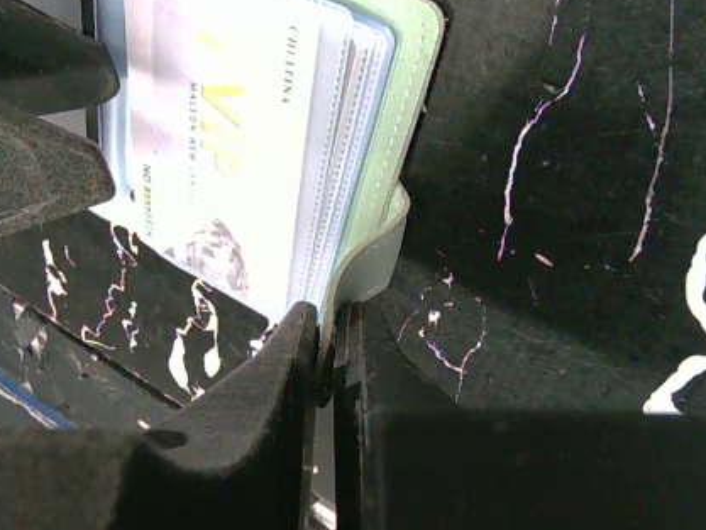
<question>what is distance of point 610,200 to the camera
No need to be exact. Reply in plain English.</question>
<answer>The range from the camera to point 610,200 is 13 cm.</answer>
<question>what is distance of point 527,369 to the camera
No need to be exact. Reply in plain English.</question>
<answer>The range from the camera to point 527,369 is 17 cm.</answer>
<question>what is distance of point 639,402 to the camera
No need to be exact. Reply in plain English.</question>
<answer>The range from the camera to point 639,402 is 16 cm.</answer>
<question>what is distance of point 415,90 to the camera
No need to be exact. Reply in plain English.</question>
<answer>The range from the camera to point 415,90 is 14 cm.</answer>
